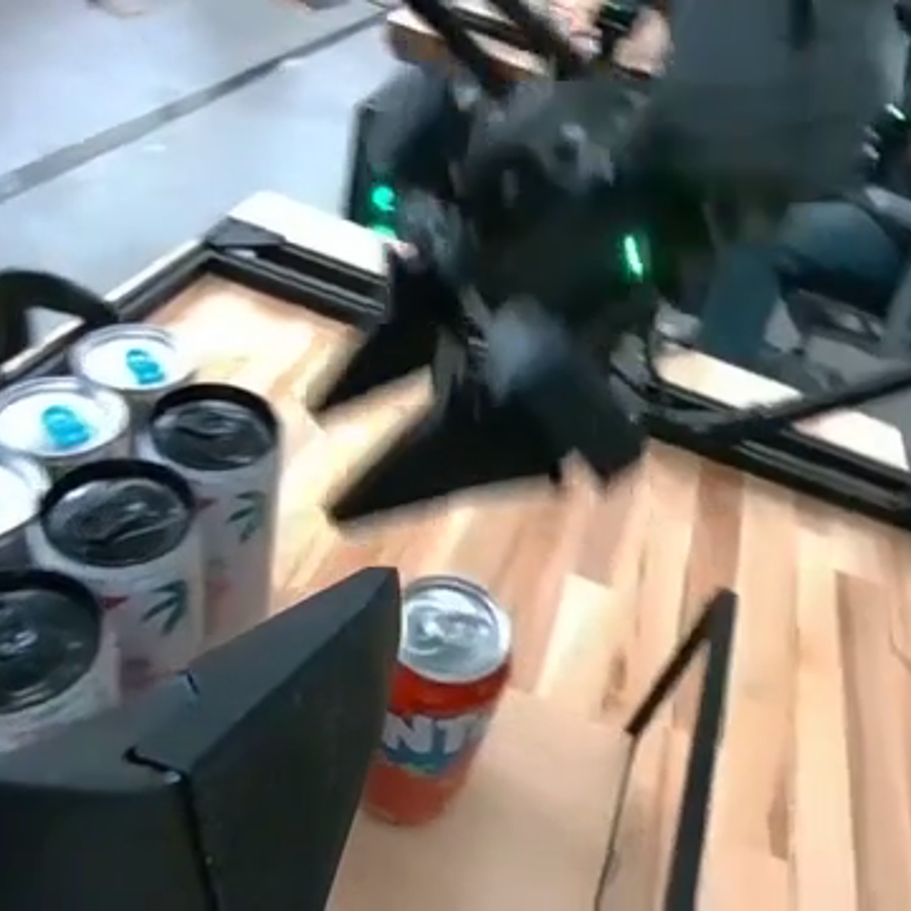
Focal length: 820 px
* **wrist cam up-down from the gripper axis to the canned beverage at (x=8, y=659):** down by 8.6 centimeters
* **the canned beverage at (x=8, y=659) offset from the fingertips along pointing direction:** 11.5 centimeters
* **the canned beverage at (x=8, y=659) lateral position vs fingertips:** left by 18.3 centimeters
